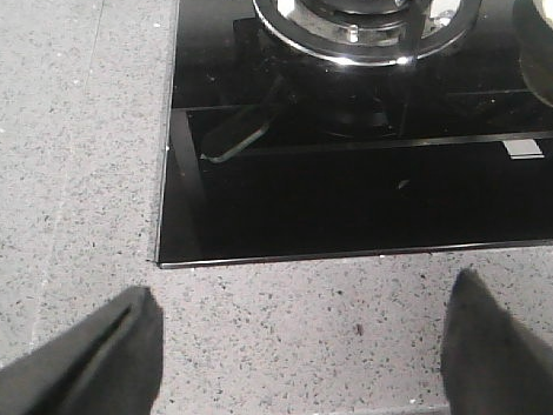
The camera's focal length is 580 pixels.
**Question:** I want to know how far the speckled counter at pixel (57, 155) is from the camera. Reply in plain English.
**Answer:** Around 37.9 cm.

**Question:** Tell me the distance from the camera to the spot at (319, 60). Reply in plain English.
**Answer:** About 41.5 cm from the camera.

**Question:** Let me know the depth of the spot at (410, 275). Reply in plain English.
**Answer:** Close to 31.6 cm.

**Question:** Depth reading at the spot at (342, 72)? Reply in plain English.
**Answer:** I'd say 41.1 cm.

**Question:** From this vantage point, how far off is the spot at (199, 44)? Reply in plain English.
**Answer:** It's 43.6 cm away.

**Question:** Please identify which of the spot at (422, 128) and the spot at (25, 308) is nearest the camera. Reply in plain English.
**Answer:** I'd say the spot at (25, 308).

